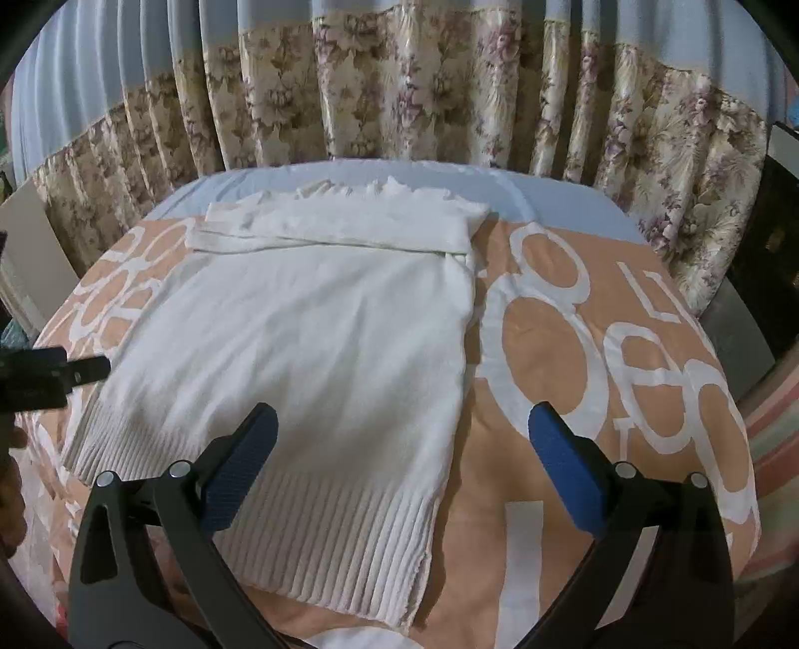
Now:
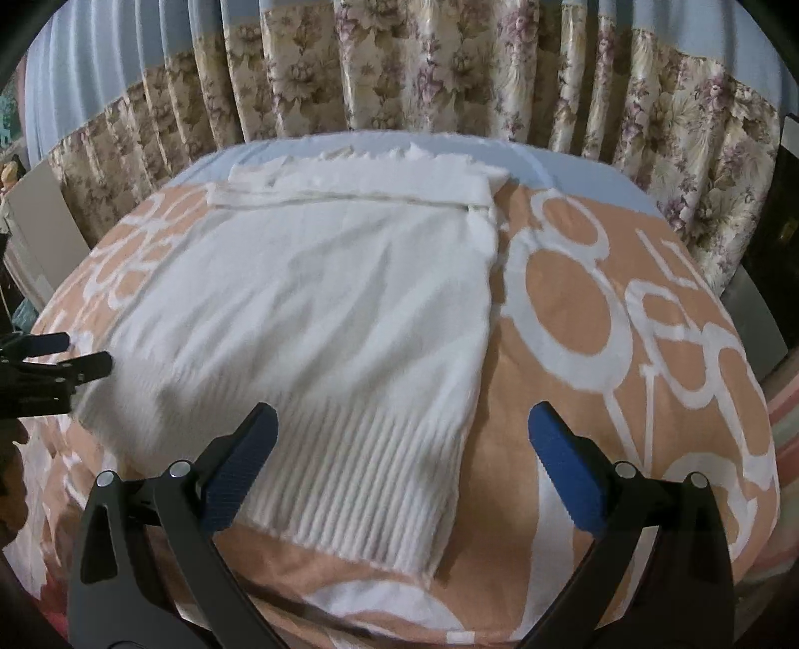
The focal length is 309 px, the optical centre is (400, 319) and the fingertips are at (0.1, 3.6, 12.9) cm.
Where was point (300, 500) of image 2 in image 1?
[291, 562]
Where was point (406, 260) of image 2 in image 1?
[382, 319]
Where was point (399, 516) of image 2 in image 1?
[380, 576]
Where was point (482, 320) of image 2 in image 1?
[456, 387]
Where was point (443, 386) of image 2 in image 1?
[416, 460]
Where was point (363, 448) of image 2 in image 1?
[344, 518]
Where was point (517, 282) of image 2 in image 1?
[493, 339]
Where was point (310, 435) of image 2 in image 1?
[296, 506]
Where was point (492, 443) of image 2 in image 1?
[463, 509]
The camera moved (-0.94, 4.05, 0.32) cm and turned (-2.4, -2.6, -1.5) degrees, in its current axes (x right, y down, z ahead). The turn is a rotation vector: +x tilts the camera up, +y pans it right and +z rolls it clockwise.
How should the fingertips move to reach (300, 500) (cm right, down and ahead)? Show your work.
Same point in image 1: (291, 562)
Lens distortion: too large to triangulate
Depth by eye ≈ 13.7 cm
Right of the camera ≈ -5.3 cm
Down from the camera ≈ 9.6 cm
From the fingertips = (right, down, depth) - fingertips = (-5.3, 9.6, 13.7) - (0.1, 3.6, 12.9) = (-5.4, 6.0, 0.8) cm
Would closing now pinch that exact spot? no
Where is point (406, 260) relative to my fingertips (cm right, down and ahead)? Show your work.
Same point in image 1: (382, 319)
Lens distortion: small
Without the rotation = (382, 319) rotated by (2.4, 2.6, 1.5) degrees = (396, 306)
Parallax in y = 306 - 260 = 46 px
Pixels from centre = 306 - 319 = -13 px
Depth = (focal length × move down - pixels from centre × move ahead) / parallax = (309 × 4.05 - (-13) × 0.32) / 46 = (1251.45 - (-4.16)) / 46 = 1255.61 / 46 = 27.3 cm
Right of the camera = (x - centre x) × depth / focal length = (406 - 400) × 27.3 / 309 = 0.5 cm
Down from the camera = (y - centre y) × depth / focal length = (260 - 319) × 27.3 / 309 = -5.2 cm
From the fingertips = (right, down, depth) - fingertips = (0.5, -5.2, 27.3) - (0.1, 3.6, 12.9) = (0.4, -8.8, 14.4) cm
Would closing now pinch that exact spot? no
